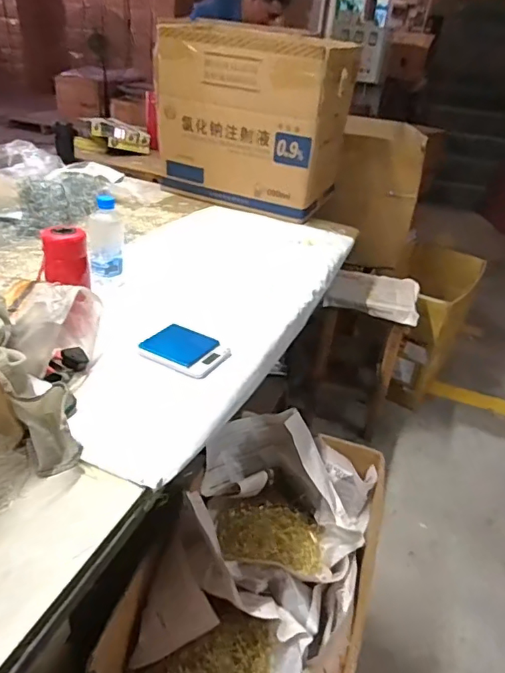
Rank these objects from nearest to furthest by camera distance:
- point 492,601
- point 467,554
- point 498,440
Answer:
point 492,601 < point 467,554 < point 498,440

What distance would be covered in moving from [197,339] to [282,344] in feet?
0.558

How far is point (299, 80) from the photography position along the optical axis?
134.9 cm

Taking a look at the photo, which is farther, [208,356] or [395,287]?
[395,287]

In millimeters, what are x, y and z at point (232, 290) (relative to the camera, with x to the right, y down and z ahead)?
(-45, -102, 1115)

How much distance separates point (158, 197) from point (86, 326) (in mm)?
993

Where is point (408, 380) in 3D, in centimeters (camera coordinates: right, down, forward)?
(60.6, 17.1, 194.7)

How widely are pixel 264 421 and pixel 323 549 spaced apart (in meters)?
0.279

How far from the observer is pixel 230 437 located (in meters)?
1.031

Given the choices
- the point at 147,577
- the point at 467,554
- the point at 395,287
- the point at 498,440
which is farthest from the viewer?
the point at 498,440

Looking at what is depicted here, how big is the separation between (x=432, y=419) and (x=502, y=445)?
0.257 meters

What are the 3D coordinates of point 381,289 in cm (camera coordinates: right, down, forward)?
(42.6, -15.7, 165.9)

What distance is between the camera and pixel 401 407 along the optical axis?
193.0 cm

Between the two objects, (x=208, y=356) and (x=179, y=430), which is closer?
(x=179, y=430)

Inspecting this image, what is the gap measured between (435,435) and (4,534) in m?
1.680

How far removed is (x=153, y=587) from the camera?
790 mm

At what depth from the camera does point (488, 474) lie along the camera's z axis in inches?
67.45

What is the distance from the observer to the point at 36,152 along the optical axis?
161.8cm

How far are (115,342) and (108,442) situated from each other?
0.740ft

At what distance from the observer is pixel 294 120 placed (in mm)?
1412

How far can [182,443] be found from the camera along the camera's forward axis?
2.161 ft

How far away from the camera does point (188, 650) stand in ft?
2.499
